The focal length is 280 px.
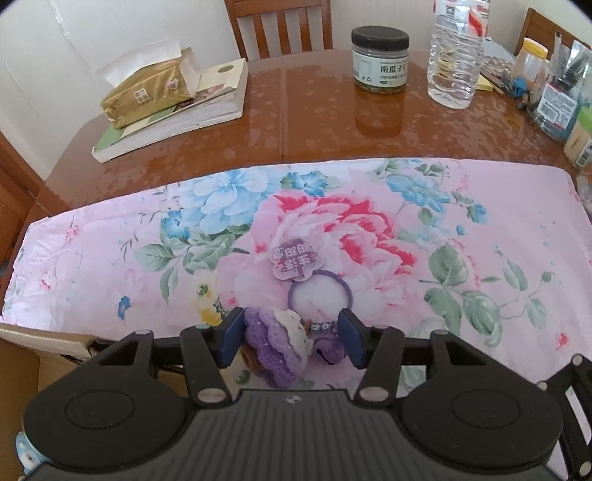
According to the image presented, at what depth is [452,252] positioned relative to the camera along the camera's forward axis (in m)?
0.180

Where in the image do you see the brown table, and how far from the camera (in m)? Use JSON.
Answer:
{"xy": [318, 122], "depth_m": 0.278}

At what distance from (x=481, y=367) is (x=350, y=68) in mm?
413

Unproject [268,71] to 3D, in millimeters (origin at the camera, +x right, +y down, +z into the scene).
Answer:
(-37, -279, 368)

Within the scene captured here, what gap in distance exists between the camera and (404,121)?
0.858 feet

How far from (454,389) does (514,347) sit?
14.3cm

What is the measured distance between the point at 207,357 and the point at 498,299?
0.192 m

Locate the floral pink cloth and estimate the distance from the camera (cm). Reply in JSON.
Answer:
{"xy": [462, 259], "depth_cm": 17.6}

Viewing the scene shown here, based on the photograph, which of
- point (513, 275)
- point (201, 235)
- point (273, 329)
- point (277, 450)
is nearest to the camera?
point (277, 450)

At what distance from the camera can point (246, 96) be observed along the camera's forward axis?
33.4 centimetres

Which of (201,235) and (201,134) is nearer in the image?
(201,235)

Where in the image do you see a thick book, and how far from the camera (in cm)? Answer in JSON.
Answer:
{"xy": [177, 118], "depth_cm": 29.4}

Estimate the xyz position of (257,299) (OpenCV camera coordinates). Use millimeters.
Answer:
(-24, 35, 188)

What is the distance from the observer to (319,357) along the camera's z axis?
0.162 m

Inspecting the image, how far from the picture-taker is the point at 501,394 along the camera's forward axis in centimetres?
4.8

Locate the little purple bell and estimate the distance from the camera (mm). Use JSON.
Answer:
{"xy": [329, 351], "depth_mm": 157}

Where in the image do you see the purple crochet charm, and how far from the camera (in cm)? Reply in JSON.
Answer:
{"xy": [279, 342], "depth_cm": 13.6}

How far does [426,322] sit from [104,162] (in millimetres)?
439

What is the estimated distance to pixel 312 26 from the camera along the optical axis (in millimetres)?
768

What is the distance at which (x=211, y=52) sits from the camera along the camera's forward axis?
35.04 inches

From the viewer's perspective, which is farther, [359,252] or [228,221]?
[228,221]

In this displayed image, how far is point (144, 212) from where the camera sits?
24.8 cm

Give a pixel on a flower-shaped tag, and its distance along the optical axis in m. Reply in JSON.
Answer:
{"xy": [293, 261], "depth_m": 0.198}
